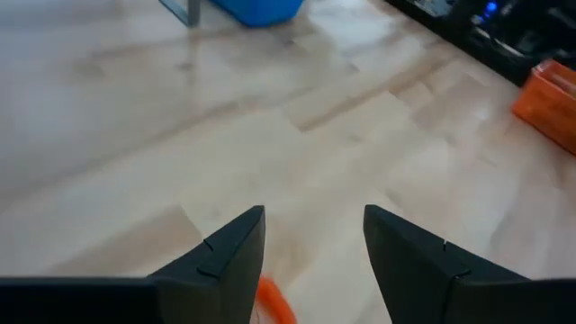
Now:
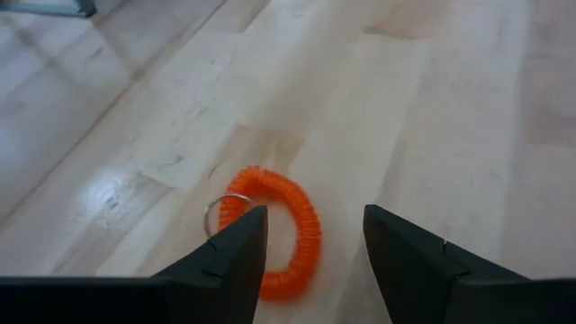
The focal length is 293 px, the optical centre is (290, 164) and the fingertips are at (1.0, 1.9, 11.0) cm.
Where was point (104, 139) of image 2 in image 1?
[164, 158]
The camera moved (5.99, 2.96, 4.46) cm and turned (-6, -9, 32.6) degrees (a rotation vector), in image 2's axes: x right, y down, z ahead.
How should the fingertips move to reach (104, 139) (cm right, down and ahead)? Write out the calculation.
Match in image 1: (164, 158)
Lens distortion: small
Corrected for the turn = (164, 158) rotated by (6, 9, -32.6) degrees = (221, 183)
Shift in x = 221 − 104 = 117 px
Pixels from centre = 221 − 290 = -69 px
Depth = (focal length × move right − pixels from centre × move ahead) ÷ shift = (293 × 5.99 − (-69) × 4.46) ÷ 117 = (1755.07 − (-307.74)) ÷ 117 = 2062.81 ÷ 117 = 17.6 cm
Right of the camera ≈ -11.3 cm
Down from the camera ≈ -1.5 cm
From the fingertips = (right, down, depth) − fingertips = (-11.3, -1.5, 17.6) − (1.0, 1.9, 11.0) = (-12.3, -3.4, 6.6) cm
Is that point where the fingertips would close? no
